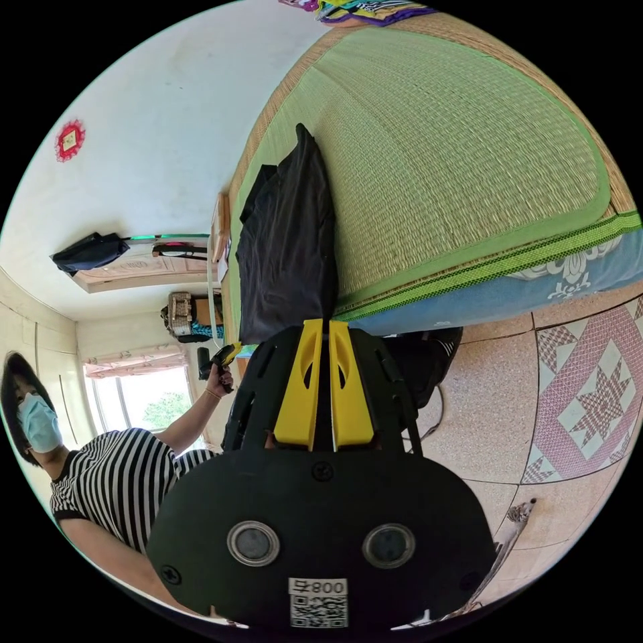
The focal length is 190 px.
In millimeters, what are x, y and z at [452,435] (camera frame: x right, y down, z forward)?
(507, 424, 568)

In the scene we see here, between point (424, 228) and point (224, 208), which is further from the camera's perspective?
point (224, 208)

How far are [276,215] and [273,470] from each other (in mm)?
413

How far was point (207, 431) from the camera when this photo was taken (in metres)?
2.41

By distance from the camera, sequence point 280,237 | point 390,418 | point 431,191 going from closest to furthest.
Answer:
point 390,418, point 431,191, point 280,237

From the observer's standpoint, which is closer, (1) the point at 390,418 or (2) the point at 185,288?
(1) the point at 390,418

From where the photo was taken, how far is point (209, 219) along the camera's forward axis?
1068mm

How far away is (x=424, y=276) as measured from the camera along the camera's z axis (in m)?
0.14

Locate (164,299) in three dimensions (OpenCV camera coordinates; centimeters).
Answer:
(-218.3, -37.8, 200.7)

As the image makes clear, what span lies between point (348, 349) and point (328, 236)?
0.597 feet

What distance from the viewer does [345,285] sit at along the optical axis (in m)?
0.23

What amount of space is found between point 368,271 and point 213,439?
343.9 centimetres

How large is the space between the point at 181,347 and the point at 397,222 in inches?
125.16

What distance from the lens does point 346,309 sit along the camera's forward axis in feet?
0.75

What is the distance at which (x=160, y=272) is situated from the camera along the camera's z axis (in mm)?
1568

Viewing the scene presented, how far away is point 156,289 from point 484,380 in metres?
2.92

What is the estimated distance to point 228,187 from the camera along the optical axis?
33.77 inches

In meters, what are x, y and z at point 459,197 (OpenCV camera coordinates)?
(0.109, -0.105, 0.106)

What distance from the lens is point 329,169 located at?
0.23m

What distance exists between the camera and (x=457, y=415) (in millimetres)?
560

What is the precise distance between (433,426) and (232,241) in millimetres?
1248

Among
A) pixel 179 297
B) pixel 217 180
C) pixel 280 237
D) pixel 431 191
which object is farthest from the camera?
pixel 179 297

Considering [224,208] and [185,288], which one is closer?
[224,208]
